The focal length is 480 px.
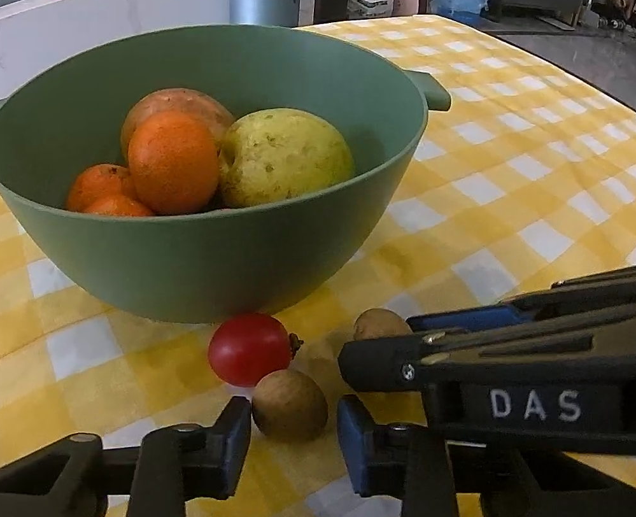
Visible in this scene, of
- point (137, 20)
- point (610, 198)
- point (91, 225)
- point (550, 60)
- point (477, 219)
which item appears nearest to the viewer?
point (91, 225)

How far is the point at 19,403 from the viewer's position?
6.27 inches

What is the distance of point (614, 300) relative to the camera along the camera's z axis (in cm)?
13.4

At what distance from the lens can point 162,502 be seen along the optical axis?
0.07m

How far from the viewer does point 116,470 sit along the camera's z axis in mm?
90

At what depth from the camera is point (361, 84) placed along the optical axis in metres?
0.25

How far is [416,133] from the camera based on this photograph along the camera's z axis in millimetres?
171

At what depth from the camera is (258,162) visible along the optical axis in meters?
0.20

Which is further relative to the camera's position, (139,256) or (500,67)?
(500,67)

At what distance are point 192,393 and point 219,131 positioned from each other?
13.0 centimetres

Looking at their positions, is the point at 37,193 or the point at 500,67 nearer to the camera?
the point at 37,193

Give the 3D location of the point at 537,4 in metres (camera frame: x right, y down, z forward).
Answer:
(1.457, -1.698, 2.583)

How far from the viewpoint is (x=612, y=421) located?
0.07 meters

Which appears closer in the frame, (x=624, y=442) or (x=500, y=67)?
(x=624, y=442)

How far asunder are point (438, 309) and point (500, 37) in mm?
2485

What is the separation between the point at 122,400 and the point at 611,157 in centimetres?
42.5

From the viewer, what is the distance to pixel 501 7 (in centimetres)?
256.7

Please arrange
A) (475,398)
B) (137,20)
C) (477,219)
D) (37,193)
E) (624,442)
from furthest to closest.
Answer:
(137,20)
(477,219)
(37,193)
(475,398)
(624,442)

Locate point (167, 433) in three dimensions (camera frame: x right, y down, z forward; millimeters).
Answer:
(-34, 39, 98)

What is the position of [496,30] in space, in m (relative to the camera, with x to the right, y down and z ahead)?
(0.993, -1.275, 2.290)

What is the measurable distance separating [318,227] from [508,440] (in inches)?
3.48

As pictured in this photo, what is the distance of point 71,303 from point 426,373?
0.554 ft

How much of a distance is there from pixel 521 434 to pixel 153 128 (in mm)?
175
